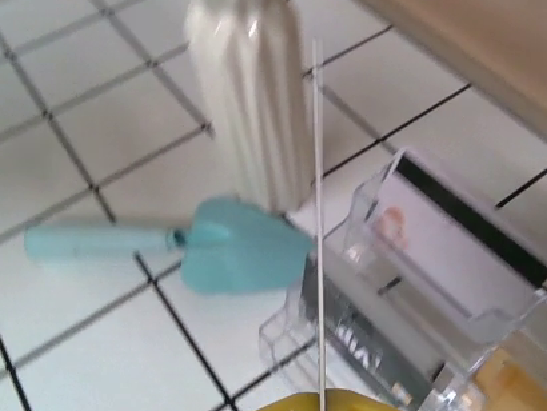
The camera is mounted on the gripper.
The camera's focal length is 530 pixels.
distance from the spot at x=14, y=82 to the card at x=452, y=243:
427 mm
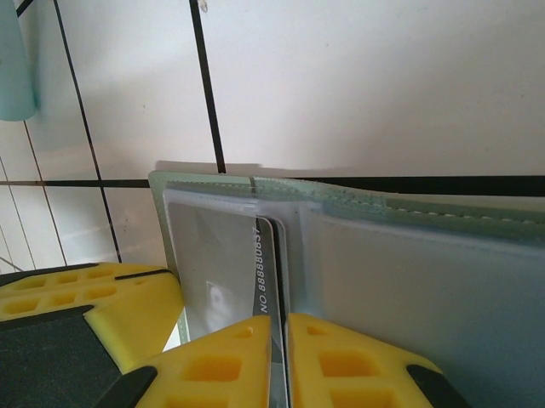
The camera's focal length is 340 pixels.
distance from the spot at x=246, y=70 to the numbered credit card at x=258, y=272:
59 mm
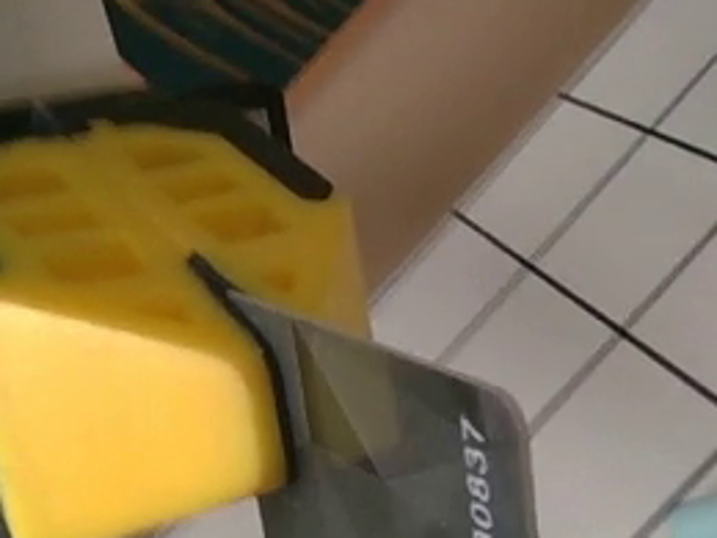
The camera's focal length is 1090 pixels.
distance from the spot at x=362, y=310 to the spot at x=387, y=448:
47 mm
